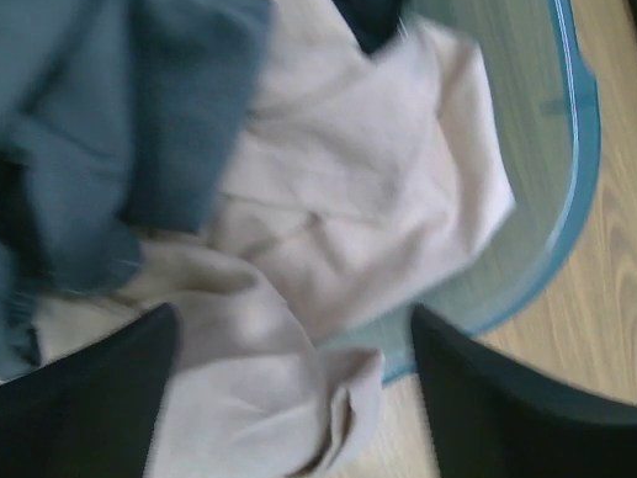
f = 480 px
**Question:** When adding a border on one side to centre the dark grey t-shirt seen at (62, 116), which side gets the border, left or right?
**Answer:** left

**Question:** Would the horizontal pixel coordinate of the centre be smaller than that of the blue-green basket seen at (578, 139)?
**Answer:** yes

